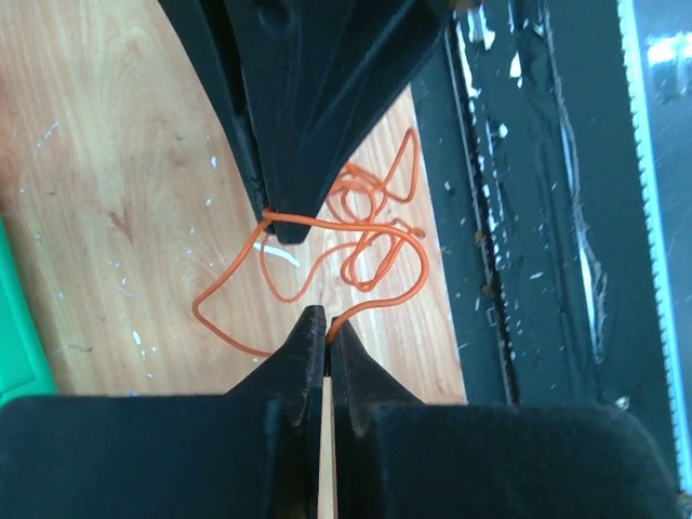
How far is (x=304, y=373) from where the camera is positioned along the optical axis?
0.092m

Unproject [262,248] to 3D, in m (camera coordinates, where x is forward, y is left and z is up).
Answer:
(0.304, 0.055, 0.007)

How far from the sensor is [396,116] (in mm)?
315

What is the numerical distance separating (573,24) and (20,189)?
38.2cm

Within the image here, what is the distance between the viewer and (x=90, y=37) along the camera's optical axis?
0.282 m

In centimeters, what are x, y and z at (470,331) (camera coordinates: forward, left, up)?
(34.0, -9.0, -5.2)

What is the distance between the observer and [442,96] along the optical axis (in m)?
0.323

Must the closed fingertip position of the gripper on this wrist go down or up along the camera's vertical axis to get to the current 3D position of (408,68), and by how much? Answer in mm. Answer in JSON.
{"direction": "up", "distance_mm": 73}

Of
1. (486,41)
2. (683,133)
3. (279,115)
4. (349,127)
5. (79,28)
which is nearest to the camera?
(279,115)

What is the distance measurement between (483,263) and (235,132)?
0.257m

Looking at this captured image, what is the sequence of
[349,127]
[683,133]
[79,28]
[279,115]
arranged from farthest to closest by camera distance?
[683,133], [79,28], [349,127], [279,115]

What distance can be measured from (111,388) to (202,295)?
87mm

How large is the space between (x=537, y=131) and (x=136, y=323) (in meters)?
0.302

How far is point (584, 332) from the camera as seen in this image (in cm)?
34.6

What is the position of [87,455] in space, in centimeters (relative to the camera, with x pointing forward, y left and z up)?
(3.1, 1.8, -1.3)

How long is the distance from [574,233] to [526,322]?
7.3 cm

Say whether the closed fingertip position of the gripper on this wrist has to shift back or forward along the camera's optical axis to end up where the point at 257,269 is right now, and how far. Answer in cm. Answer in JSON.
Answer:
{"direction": "forward", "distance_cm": 16.0}

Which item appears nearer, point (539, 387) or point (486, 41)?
point (486, 41)

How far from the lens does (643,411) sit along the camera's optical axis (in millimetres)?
355

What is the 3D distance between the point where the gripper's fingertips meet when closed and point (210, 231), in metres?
0.178

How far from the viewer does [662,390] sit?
0.357 meters

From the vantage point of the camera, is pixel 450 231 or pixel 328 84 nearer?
pixel 328 84

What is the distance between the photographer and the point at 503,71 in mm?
324

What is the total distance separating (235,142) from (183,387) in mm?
232

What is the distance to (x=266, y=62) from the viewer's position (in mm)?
97

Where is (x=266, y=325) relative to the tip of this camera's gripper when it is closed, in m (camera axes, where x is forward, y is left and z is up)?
(0.164, 0.048, -0.025)

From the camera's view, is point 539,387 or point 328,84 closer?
point 328,84
